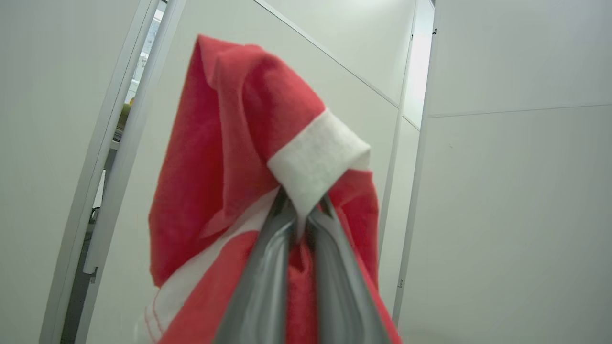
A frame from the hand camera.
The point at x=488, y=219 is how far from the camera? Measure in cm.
83.8
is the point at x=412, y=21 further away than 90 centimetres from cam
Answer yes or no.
Yes.
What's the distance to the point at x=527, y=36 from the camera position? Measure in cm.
81.4
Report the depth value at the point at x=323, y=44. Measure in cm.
77.8
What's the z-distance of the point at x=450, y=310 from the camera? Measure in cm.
88.1
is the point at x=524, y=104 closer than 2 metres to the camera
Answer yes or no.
Yes.
